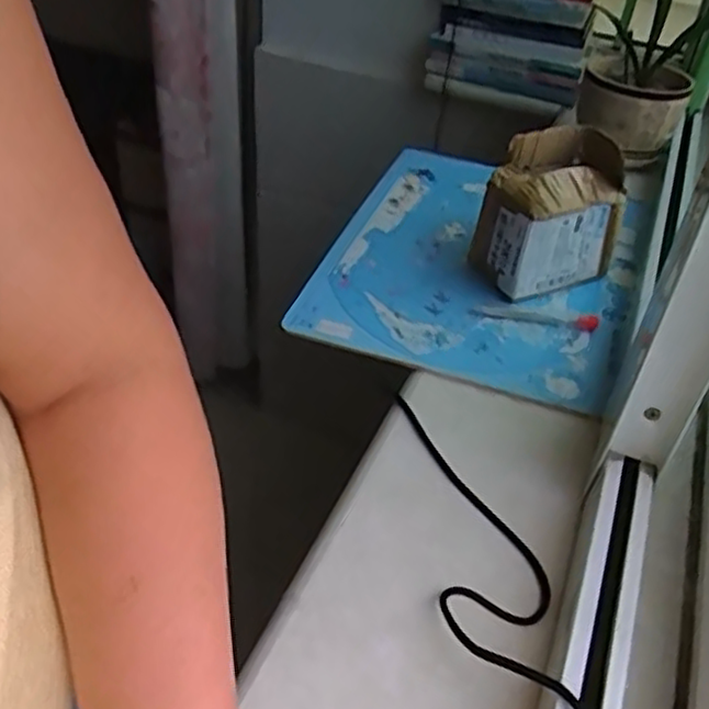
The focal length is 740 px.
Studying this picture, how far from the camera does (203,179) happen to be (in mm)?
1380

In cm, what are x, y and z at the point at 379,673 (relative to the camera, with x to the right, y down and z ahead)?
(1.3, 17.3, 40.3)

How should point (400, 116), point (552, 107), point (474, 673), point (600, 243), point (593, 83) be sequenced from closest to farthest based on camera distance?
point (474, 673) < point (600, 243) < point (593, 83) < point (552, 107) < point (400, 116)

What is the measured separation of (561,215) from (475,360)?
0.471ft

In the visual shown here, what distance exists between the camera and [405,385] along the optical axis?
583 millimetres

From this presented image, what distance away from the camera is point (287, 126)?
1331 mm

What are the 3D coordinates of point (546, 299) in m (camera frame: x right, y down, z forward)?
(0.172, -0.050, 0.668)

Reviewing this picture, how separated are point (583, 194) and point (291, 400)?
972 millimetres

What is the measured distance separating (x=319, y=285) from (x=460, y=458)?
0.225 metres

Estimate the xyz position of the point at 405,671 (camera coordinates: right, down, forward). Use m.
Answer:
(0.028, 0.172, 0.404)

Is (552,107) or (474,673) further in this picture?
(552,107)

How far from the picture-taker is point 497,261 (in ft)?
2.177

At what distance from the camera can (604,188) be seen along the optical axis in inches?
25.67

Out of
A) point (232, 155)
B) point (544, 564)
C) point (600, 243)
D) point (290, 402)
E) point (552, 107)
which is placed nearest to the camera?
point (544, 564)

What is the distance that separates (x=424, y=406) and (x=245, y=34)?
92.4 cm

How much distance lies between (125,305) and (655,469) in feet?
1.116

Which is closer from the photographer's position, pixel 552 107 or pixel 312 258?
pixel 552 107

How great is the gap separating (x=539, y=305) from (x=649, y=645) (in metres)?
0.310

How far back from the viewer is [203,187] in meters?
1.386

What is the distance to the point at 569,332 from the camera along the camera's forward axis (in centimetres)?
63.7

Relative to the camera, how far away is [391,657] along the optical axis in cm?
41.0

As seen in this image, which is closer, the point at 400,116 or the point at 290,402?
the point at 400,116

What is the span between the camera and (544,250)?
2.118 ft
